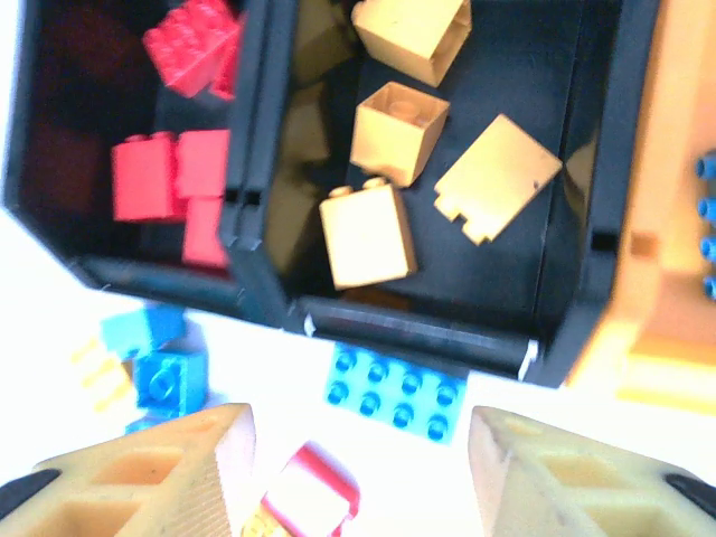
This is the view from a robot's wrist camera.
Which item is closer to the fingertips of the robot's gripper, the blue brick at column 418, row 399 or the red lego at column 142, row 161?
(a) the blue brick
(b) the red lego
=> (a) the blue brick
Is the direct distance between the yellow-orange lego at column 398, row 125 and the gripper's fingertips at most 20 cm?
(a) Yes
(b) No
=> (a) Yes
